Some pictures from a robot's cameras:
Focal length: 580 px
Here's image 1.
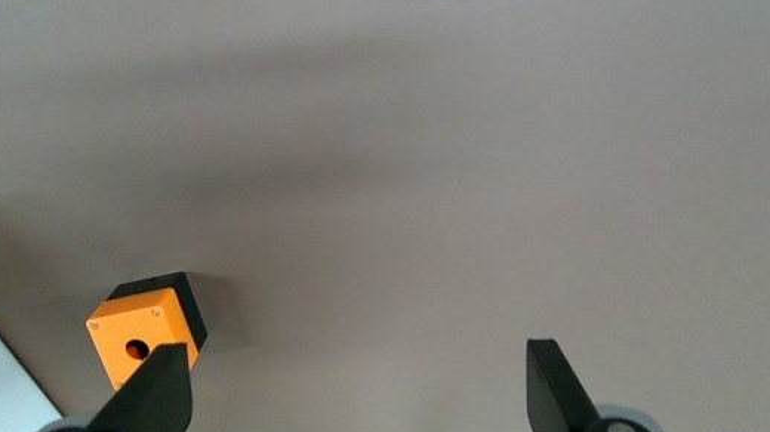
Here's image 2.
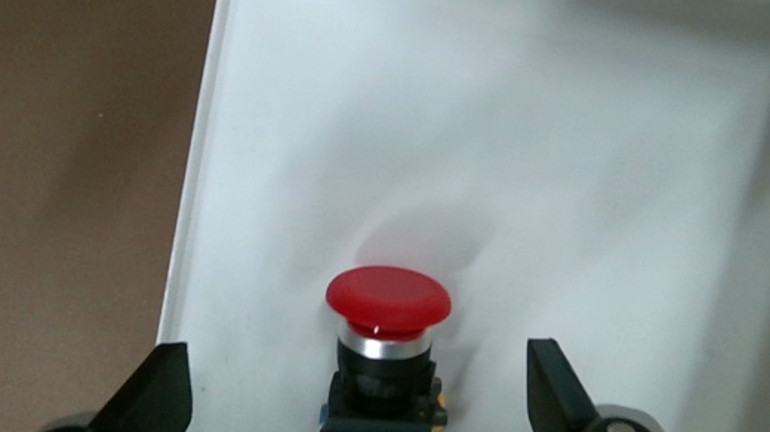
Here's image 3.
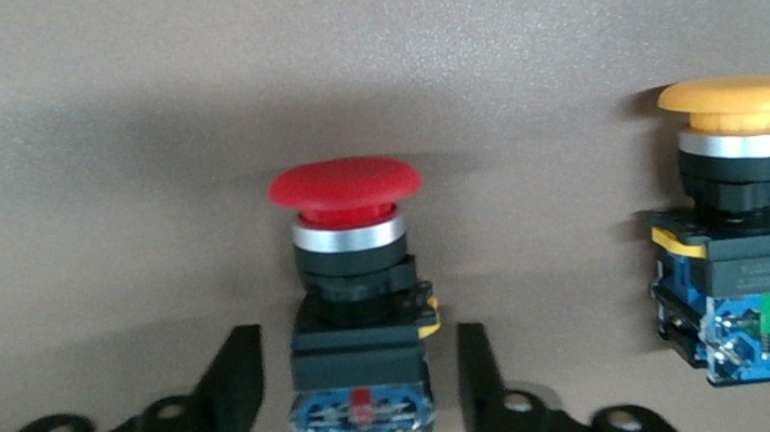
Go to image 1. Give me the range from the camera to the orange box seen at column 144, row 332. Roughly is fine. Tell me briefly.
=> Depth: 510mm.
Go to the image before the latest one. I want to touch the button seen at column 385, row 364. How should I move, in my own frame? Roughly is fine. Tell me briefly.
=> 8mm to the right, 5mm down and 2mm forward.
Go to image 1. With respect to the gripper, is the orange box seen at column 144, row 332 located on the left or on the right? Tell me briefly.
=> Hmm, left.
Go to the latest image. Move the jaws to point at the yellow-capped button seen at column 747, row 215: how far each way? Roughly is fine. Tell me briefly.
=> Roughly 100mm to the right and 43mm up.
